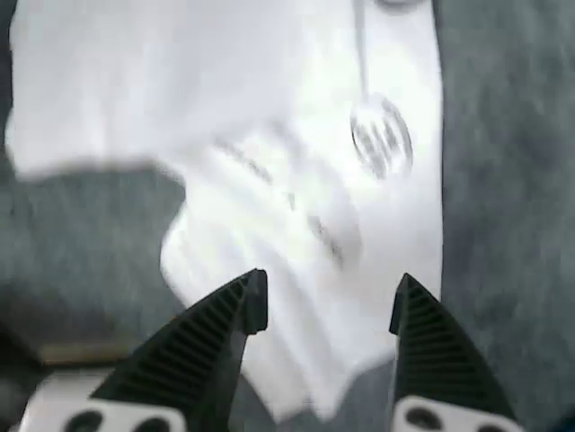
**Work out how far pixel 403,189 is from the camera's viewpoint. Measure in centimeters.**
17.9 cm

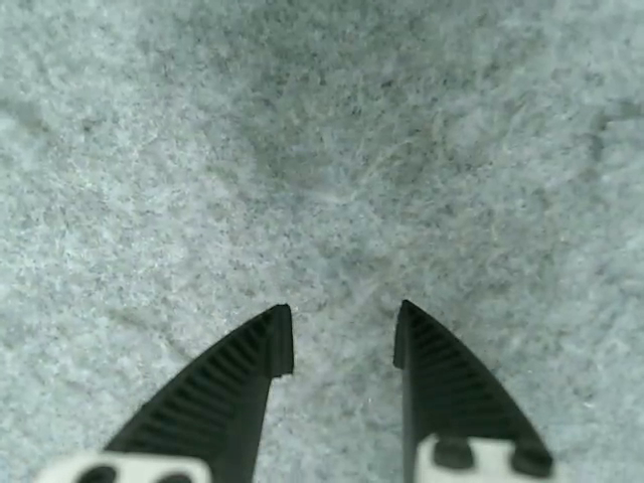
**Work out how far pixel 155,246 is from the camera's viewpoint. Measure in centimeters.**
15.3 cm

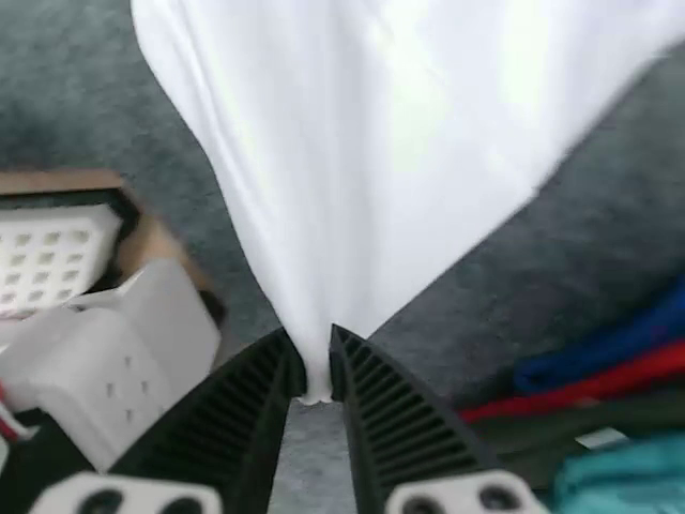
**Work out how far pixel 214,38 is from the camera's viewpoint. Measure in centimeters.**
14.7 cm

